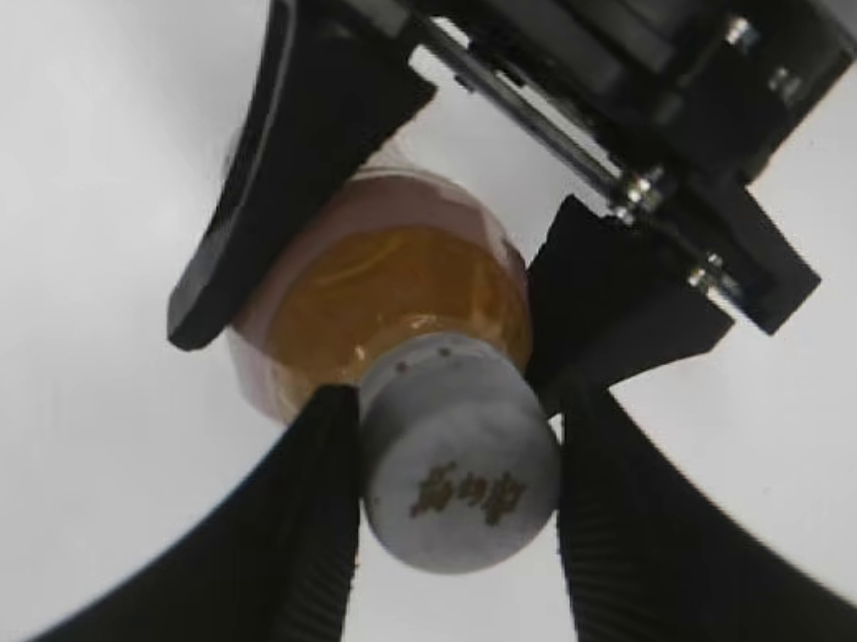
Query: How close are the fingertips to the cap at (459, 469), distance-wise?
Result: 1.3 cm
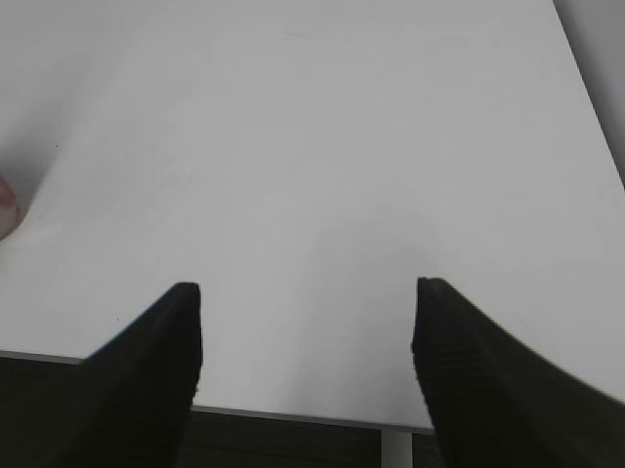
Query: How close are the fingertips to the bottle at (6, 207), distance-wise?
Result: 37.7 cm
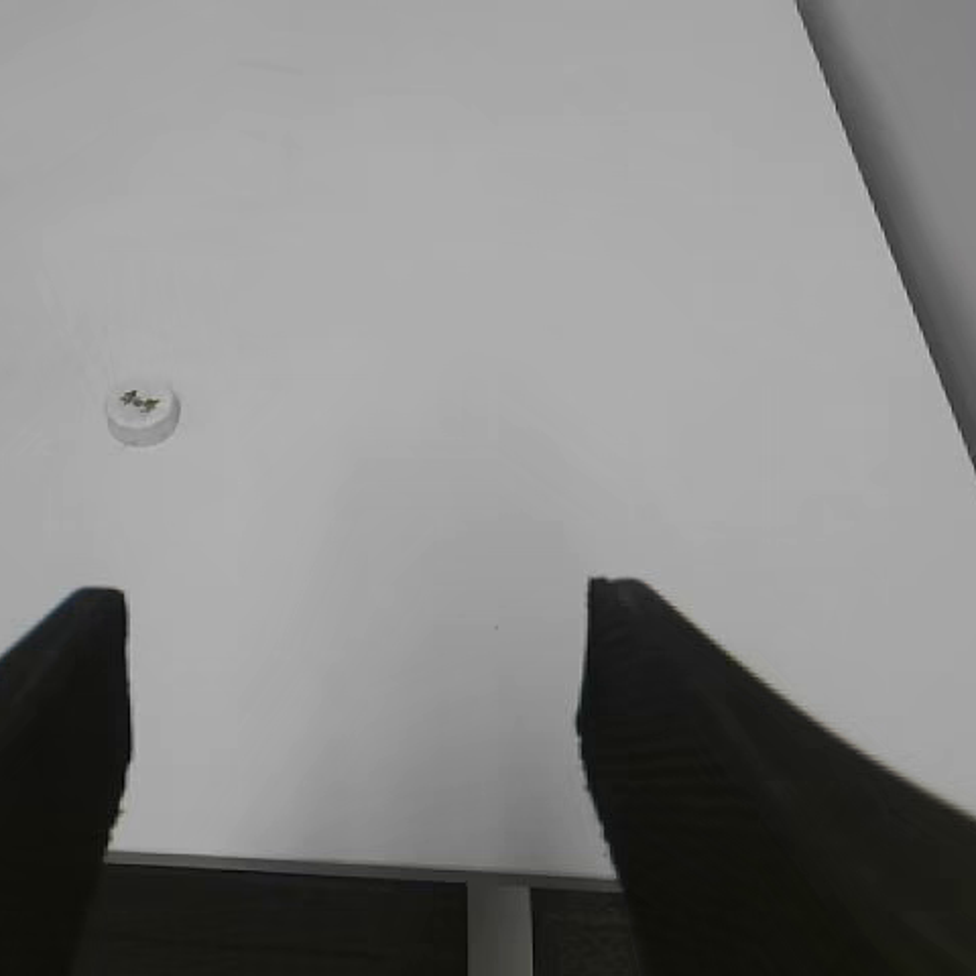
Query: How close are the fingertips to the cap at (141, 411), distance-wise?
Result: 31.8 cm
